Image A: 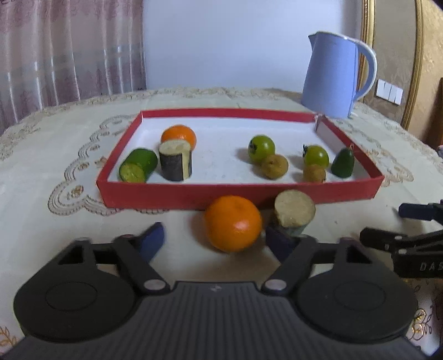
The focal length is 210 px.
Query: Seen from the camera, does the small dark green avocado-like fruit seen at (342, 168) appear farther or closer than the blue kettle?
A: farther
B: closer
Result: B
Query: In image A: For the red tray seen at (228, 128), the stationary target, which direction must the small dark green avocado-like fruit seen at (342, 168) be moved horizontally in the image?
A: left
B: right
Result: A
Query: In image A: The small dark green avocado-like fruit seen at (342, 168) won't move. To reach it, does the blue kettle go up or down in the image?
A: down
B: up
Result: A
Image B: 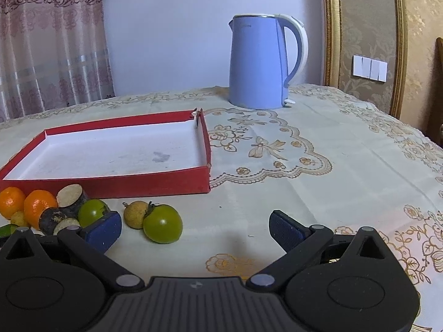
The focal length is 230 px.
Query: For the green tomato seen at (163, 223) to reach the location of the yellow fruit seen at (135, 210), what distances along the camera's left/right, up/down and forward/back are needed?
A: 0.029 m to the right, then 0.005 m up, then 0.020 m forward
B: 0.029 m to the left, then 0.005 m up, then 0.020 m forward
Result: B
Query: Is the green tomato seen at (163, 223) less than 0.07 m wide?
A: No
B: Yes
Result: B
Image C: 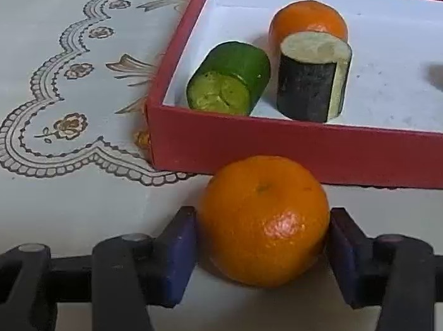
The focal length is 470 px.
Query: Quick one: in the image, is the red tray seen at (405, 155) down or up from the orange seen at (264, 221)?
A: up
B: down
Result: A
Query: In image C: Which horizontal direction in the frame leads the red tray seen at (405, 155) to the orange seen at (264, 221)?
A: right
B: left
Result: B
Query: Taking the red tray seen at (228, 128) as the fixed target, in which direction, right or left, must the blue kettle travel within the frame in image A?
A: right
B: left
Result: B
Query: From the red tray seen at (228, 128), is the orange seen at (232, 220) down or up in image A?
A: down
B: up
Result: A
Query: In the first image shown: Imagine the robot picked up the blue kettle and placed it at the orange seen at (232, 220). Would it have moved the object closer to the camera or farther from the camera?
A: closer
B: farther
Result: A
